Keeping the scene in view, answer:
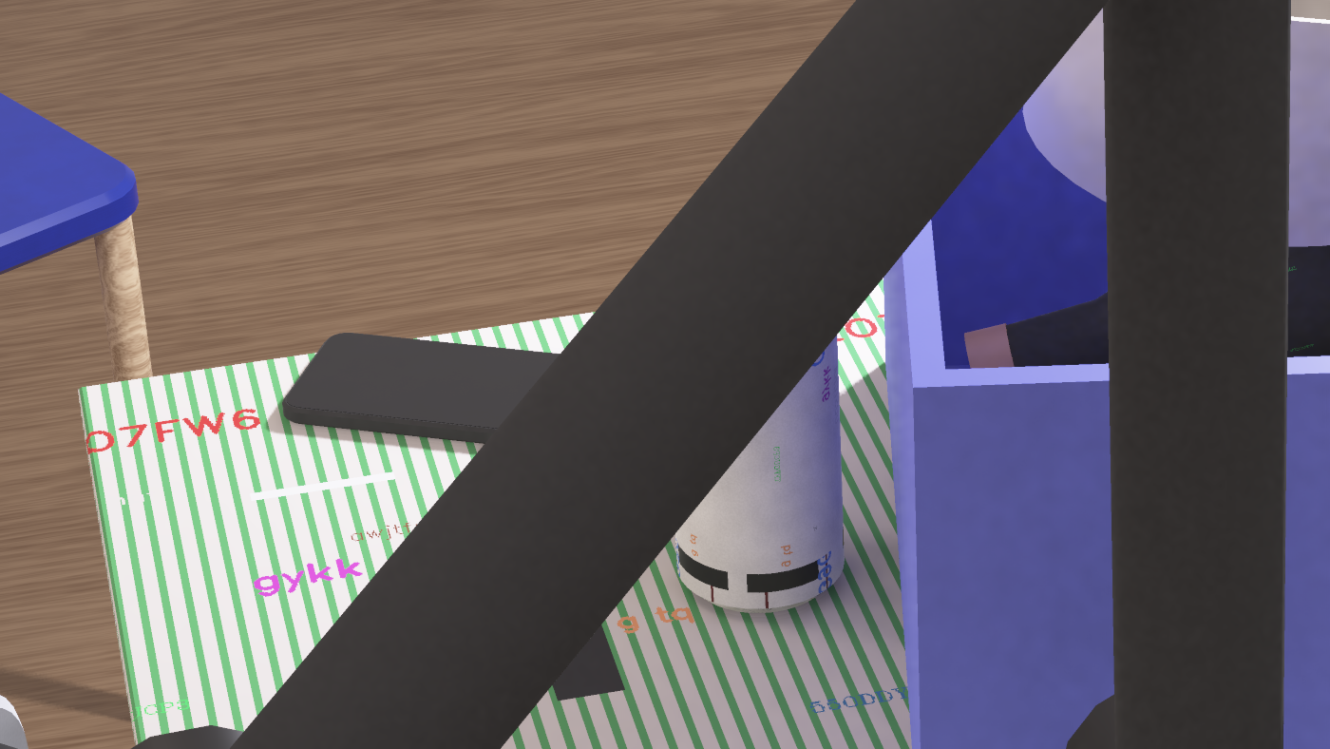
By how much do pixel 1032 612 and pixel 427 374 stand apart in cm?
47.2

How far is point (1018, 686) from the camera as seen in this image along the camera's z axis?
132.8 centimetres

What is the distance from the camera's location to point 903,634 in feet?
5.050

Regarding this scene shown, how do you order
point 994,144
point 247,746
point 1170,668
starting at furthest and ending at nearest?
1. point 994,144
2. point 1170,668
3. point 247,746

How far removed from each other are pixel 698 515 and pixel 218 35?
258.1cm

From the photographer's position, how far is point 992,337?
156.2cm

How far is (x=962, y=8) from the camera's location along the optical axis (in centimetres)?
97.6

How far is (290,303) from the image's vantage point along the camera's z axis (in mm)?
3536

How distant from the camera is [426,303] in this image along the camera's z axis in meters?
3.523

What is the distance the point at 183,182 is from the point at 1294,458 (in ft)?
8.442

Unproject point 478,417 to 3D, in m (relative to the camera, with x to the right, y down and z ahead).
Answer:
(-0.080, 0.019, 1.685)

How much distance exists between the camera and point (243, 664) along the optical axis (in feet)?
5.064

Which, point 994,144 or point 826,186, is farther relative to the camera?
point 994,144

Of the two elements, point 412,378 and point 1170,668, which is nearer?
point 1170,668

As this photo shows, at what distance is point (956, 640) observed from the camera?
1.319 meters

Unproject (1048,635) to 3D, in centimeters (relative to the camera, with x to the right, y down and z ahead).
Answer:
(12.9, 8.8, 131.7)

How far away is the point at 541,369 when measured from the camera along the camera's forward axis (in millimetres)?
1718

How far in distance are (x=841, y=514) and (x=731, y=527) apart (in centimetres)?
5.1

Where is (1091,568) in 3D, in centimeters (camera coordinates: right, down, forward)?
(14.2, 6.5, 130.4)

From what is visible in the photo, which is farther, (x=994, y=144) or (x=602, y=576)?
(x=994, y=144)

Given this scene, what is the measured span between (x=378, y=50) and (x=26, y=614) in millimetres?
1045

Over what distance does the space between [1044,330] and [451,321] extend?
196.5 cm

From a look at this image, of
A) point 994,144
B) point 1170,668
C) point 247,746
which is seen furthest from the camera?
point 994,144
